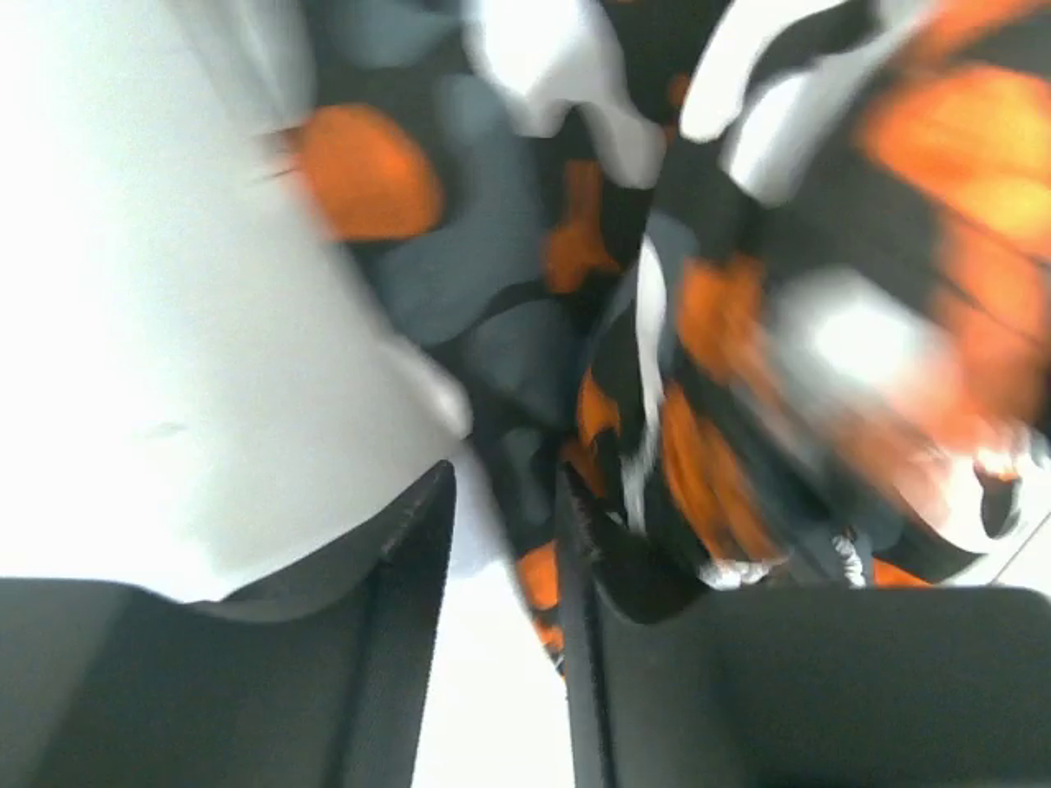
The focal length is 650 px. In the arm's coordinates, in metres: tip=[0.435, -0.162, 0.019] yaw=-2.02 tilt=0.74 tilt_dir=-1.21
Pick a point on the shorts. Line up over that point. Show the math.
Shorts: pixel (495, 247)
Where the gripper would land: (495, 468)
Offset right in the image: about -0.003 m
Offset up in the image: about 0.052 m
Image right, in the arm's axes = (cos(yaw), sin(yaw)) = (cos(-2.02), sin(-2.02)) = (-0.434, -0.901)
Image up, in the arm's axes = (-sin(yaw), cos(yaw)) = (0.901, -0.434)
Move = offset right * image right + offset up * image up = -0.003 * (-0.434, -0.901) + 0.052 * (0.901, -0.434) = (0.048, -0.020) m
Goal = tip + move = (0.435, -0.162) + (0.048, -0.020) = (0.483, -0.182) m
Length of the move = sqrt(0.048^2 + (-0.020)^2) = 0.052 m
Lined up before moving (within 0.02 m)? 0.052 >= 0.02, so no
